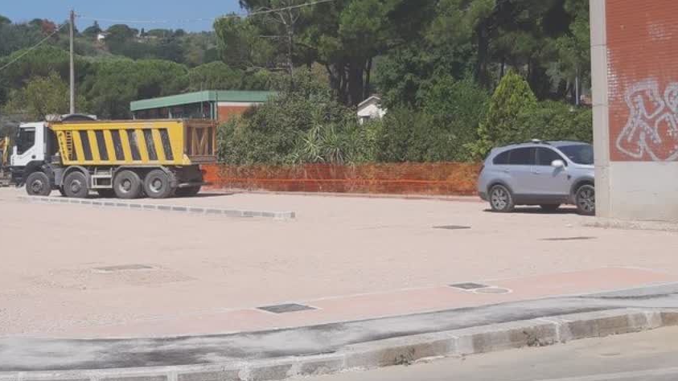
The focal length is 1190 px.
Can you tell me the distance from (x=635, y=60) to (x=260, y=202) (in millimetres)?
16033

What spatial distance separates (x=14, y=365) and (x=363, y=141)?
123 ft

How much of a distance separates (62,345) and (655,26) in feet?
50.7

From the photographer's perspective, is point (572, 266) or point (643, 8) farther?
point (643, 8)

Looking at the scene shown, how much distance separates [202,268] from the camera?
16431 millimetres

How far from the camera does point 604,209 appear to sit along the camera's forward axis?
23309mm

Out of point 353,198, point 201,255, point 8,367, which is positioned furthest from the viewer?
point 353,198

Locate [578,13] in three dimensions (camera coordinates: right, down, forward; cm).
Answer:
(1041, -777, 5268)

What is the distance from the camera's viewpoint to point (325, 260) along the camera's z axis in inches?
678

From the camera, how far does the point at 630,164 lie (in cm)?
2275

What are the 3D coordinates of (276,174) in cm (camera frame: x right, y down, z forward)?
(-239, -60, 4518)

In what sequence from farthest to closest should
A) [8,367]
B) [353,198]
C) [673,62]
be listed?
[353,198], [673,62], [8,367]

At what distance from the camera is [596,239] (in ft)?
65.5

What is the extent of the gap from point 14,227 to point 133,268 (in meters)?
10.9

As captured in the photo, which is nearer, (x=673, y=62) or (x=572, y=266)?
(x=572, y=266)

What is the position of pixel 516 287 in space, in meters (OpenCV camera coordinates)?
(1.91, 1.04, 13.25)

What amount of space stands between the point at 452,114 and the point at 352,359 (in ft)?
117

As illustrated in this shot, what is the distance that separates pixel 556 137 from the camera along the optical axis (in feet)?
122

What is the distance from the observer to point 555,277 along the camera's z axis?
14167mm

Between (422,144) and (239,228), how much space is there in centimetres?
1753

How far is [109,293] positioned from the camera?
1362 centimetres

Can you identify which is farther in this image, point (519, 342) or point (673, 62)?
point (673, 62)

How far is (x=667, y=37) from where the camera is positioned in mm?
21912
